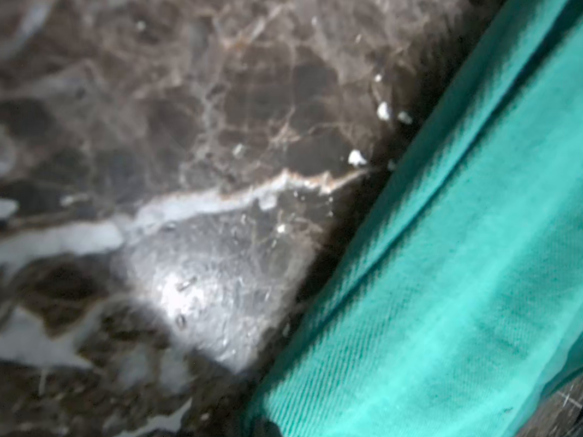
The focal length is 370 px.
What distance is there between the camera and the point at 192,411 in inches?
3.29

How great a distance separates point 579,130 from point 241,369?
0.12 metres

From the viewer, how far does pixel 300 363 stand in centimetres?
9.2

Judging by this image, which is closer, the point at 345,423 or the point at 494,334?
the point at 345,423

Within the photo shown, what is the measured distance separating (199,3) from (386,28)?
0.05 metres

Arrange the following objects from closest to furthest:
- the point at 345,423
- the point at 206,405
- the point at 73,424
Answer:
1. the point at 73,424
2. the point at 206,405
3. the point at 345,423

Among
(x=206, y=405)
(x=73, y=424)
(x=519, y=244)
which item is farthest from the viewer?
(x=519, y=244)

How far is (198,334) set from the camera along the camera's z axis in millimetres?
78

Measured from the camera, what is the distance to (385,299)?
0.332 ft

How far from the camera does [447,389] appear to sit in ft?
0.42

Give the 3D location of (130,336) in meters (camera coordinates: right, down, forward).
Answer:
(-0.032, 0.022, 0.068)

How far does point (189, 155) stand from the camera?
0.218 ft

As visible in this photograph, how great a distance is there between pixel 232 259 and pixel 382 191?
0.05 metres

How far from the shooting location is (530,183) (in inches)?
4.62

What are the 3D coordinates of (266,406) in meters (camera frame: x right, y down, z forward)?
(-0.007, 0.044, 0.090)

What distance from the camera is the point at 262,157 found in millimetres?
77

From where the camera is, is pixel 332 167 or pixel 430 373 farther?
pixel 430 373

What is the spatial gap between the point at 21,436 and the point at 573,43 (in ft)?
0.51

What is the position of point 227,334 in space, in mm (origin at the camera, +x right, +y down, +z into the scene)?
(-15, 25, 83)

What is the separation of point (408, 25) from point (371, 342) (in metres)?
0.08

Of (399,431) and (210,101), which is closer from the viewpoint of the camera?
(210,101)

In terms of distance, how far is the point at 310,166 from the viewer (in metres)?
0.09
